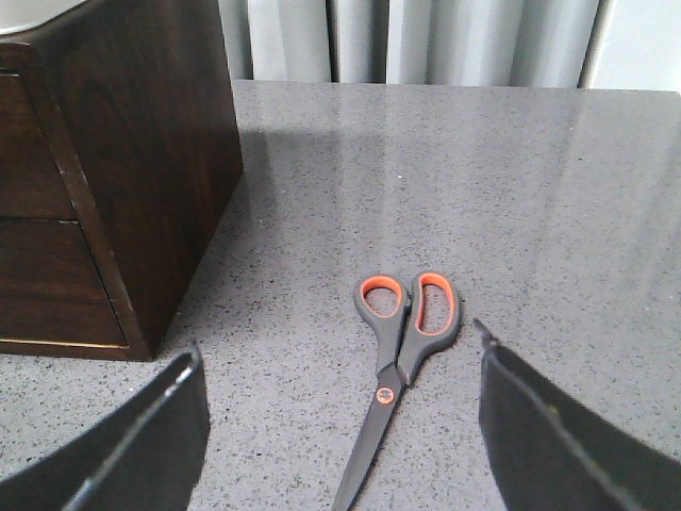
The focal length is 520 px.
### To bring the drawer at [32, 186] to the middle of the view, should the viewport pan right or left?
Left.

### If only the gripper can be moved, which way, right or left, should it go in the camera image to line up with the scissors?
Right.

